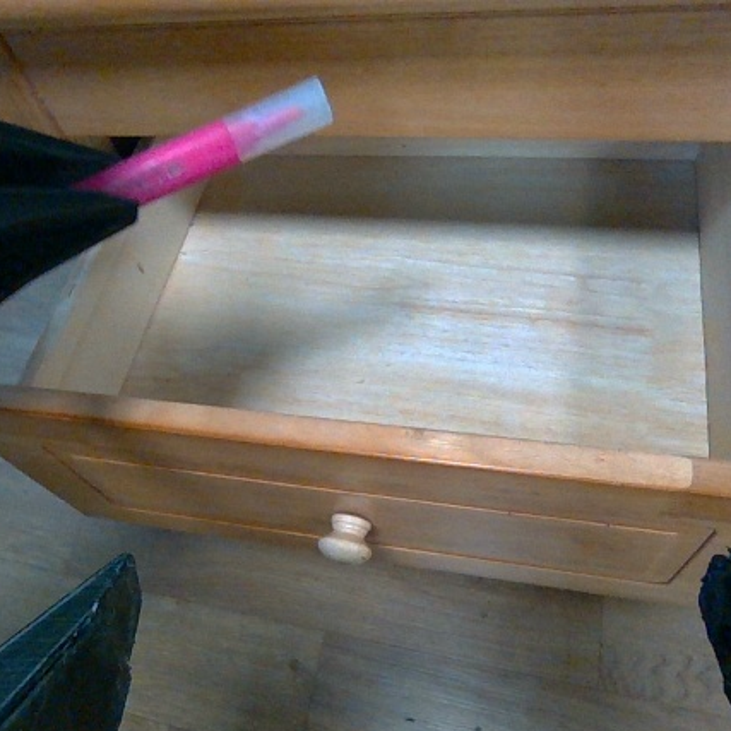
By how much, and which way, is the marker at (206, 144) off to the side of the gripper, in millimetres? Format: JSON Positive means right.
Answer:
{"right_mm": -57}
